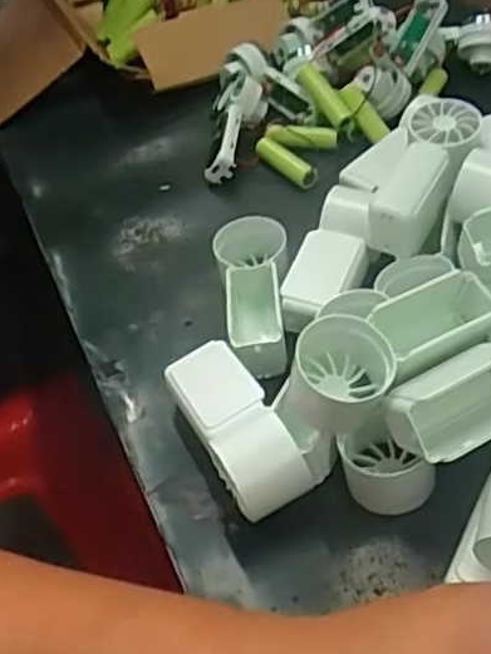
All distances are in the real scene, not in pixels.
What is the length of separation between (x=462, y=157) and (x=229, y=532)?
22.1 centimetres

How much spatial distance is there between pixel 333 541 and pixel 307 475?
0.107 feet

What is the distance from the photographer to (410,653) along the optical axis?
205 mm

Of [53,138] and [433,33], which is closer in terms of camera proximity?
[433,33]

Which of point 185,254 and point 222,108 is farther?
point 222,108

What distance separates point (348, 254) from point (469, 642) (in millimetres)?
238

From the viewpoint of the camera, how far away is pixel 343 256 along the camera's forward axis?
0.405m

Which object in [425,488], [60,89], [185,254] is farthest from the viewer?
[60,89]

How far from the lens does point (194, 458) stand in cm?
37.3

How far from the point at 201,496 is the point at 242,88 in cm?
29.0

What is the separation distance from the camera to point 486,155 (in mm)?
401

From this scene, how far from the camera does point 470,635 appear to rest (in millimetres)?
202

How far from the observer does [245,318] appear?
433 millimetres

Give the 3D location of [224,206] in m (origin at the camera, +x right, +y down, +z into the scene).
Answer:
(-0.013, -0.076, 0.484)

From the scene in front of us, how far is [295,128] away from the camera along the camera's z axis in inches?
20.48

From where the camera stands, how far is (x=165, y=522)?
0.348 metres

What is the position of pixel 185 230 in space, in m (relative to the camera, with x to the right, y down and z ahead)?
(-0.037, -0.060, 0.479)

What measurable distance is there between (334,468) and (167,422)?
9.1 centimetres

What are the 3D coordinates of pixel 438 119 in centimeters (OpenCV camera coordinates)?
(10.5, -11.2, 41.4)

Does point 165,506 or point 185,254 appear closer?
point 165,506

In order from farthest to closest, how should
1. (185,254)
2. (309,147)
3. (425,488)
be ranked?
(309,147) → (185,254) → (425,488)

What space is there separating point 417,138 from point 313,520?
0.675ft

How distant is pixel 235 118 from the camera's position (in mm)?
510
